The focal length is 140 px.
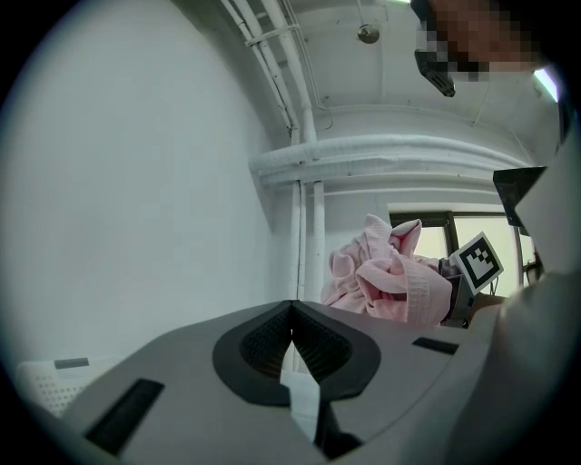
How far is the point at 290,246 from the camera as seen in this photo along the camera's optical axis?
106.2 centimetres

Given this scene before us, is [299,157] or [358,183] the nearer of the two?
[299,157]

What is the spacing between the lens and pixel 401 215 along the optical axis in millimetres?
1146

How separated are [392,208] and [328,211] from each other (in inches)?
25.49

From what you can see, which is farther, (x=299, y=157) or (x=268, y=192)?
(x=268, y=192)

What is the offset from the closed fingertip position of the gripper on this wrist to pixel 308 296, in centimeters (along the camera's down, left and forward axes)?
(42.0, -13.5, 86.1)

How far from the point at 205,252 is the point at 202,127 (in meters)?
0.68

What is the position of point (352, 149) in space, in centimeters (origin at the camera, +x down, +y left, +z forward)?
(-56.7, -42.7, 79.0)

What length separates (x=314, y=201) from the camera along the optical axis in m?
1.13

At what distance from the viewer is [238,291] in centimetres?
83.3

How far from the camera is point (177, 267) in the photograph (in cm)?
47.1

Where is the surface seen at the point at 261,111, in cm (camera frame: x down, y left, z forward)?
(-133.8, 29.7, 118.9)

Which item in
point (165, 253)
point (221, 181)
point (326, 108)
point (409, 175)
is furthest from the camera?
point (326, 108)

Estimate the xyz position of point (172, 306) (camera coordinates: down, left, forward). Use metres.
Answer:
(0.296, 0.473, 0.415)

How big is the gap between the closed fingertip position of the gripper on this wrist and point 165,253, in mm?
583

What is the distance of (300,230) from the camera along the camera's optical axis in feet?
3.55

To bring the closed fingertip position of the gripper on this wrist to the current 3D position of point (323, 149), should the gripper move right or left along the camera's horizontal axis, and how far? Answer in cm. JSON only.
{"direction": "right", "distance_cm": 22.7}

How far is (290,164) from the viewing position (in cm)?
107.1

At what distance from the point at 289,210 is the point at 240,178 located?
619 millimetres

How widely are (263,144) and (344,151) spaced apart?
839 mm

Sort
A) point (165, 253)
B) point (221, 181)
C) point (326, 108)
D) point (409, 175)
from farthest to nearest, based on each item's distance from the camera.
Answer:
point (326, 108), point (409, 175), point (221, 181), point (165, 253)

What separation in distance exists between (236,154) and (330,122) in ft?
4.21

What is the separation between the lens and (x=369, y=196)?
1.17m

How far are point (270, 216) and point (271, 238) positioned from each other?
0.718ft

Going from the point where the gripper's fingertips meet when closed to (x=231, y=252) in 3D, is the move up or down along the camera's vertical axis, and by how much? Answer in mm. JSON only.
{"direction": "down", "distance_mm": 62}

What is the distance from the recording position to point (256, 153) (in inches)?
43.89

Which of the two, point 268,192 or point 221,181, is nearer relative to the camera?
point 221,181
